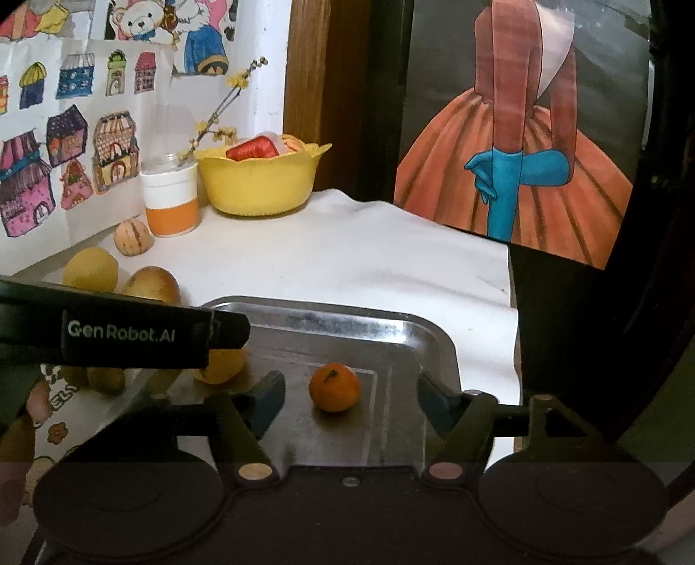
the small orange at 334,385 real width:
29 millimeters.
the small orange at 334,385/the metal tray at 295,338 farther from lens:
The metal tray.
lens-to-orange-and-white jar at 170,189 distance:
350 millimeters.
